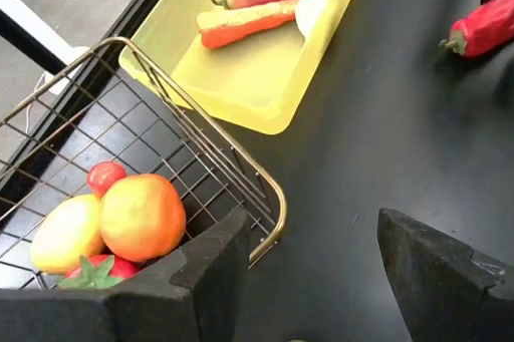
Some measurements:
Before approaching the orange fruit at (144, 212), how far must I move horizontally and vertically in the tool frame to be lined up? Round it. 13 centimeters left, 7 centimeters down
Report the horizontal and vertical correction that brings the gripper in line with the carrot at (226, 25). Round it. 8 centimeters left, 8 centimeters up
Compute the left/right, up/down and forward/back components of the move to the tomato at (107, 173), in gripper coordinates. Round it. 18 centimeters left, 5 centimeters down, 18 centimeters forward
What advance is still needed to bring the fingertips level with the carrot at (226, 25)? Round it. 31 centimeters
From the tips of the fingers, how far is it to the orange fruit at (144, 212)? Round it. 20 centimeters
